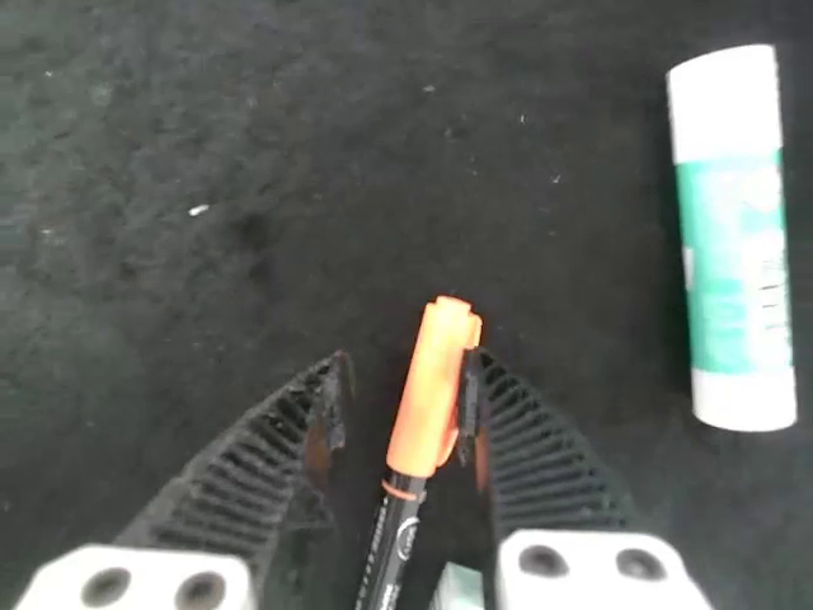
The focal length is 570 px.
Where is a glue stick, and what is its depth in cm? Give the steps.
Location: (731, 235)
Endpoints: (720, 49), (745, 431)
Span in pixels = √((745 - 720)² + (431 - 49)²) = 383 px
Actual span ≈ 8.4 cm
Depth = focal length × actual span / span in pixels = 570 × 8.4 / 383 = 12.5 cm
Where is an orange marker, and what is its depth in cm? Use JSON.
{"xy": [426, 394], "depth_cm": 13.4}
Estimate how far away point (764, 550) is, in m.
0.155
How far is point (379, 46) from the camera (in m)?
0.135
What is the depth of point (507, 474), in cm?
9.5
